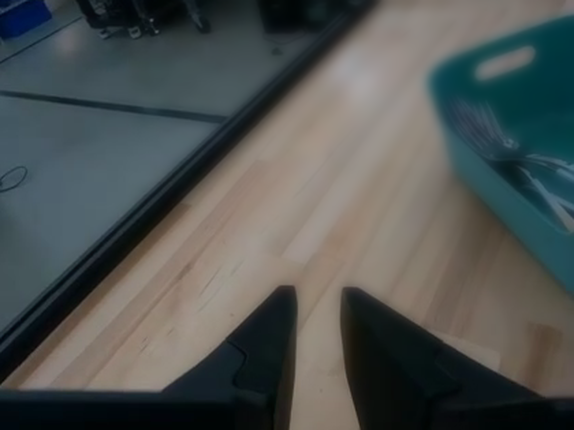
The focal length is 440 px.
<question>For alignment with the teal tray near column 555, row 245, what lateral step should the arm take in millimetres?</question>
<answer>In the left-right direction, the teal tray near column 555, row 245 is displaced from the claw by 138 millimeters to the right.</answer>
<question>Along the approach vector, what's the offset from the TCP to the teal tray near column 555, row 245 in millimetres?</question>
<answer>In the gripper's forward direction, the gap from the tips to the teal tray near column 555, row 245 measures 129 millimeters.</answer>
